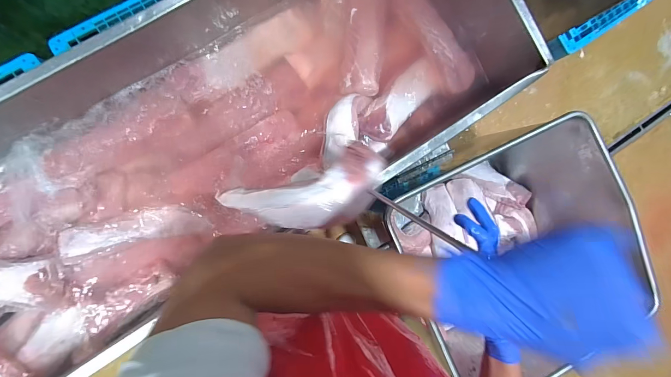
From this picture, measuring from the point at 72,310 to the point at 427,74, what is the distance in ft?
4.242

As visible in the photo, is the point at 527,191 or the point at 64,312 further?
the point at 527,191

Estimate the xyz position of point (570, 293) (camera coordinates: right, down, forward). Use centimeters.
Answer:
(14.7, 6.6, 19.8)

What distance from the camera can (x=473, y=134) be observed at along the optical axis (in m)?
1.646

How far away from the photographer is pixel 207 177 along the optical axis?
0.980m

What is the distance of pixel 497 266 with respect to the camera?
22.3 centimetres

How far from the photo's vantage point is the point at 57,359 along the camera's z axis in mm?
929

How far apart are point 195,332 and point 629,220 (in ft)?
3.956

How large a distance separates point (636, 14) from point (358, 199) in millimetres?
2110

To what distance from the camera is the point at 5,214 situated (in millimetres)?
862

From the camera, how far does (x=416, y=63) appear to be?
41.68 inches

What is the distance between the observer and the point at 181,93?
3.145ft

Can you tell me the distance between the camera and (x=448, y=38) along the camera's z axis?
3.547 ft

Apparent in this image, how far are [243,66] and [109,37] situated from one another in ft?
1.158

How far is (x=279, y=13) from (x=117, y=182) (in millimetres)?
746

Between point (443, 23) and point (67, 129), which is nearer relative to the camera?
point (67, 129)

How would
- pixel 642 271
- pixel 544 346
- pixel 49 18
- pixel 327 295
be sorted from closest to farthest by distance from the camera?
pixel 544 346 < pixel 327 295 < pixel 642 271 < pixel 49 18

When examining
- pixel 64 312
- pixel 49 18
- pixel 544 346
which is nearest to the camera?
pixel 544 346

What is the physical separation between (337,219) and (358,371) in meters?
0.354

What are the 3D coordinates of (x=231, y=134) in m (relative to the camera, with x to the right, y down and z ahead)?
(-0.329, -0.172, 1.005)

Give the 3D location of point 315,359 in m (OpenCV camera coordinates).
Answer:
(-0.016, 0.135, 0.251)

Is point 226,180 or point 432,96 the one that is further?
point 432,96

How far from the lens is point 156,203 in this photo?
3.114 feet
